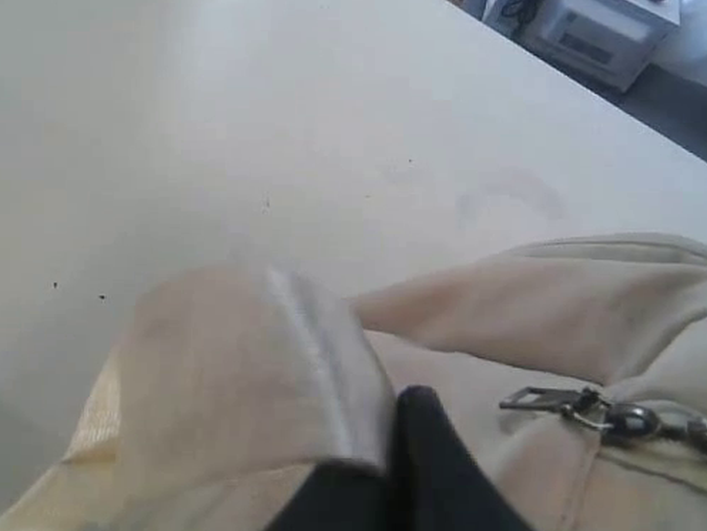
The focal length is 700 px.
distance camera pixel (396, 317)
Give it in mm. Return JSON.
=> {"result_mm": 365}
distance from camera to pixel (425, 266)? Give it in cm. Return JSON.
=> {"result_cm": 43.5}
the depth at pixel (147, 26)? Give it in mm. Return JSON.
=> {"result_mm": 494}
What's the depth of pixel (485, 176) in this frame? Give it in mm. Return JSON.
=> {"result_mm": 495}
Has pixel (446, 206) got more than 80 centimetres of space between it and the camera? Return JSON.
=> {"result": false}
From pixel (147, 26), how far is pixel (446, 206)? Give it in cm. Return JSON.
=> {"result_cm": 24.2}
